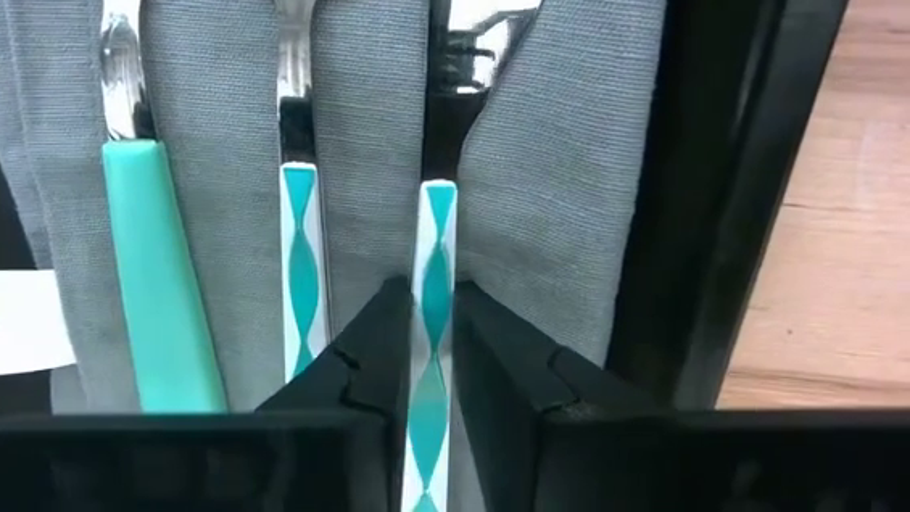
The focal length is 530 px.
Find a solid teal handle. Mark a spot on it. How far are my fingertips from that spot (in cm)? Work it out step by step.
Where the fingertips would meet: pixel (441, 308), depth ≈ 10.9 cm
Solid teal handle: pixel (157, 261), depth ≈ 10.8 cm
Forward = object depth − fingertip depth = 10.8 − 10.9 = -0.1 cm
Right of the fingertips ≈ -5.9 cm
Down from the fingertips ≈ -1.0 cm
Total distance = √(forward² + right² + down²) = √((-0.1)² + (-5.9)² + (-1.0)²) = 6.0 cm
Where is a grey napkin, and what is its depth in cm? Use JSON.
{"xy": [572, 174], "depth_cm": 9.2}
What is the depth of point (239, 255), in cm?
11.4
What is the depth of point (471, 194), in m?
0.10
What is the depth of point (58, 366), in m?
0.12
